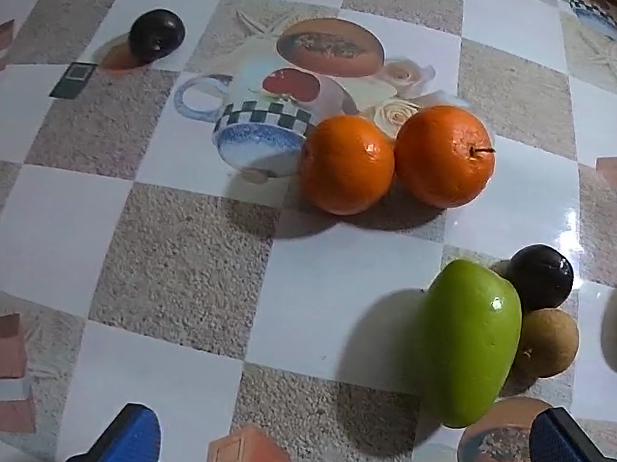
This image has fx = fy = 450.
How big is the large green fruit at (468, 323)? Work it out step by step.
Physical size ≈ 5.4 cm
Edges: (447, 425), (481, 266)
Apparent size = sqrt((481 - 447)^2 + (425 - 266)^2) = 163 px
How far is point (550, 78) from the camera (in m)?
0.21
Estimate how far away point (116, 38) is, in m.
0.19
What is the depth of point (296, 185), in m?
0.18
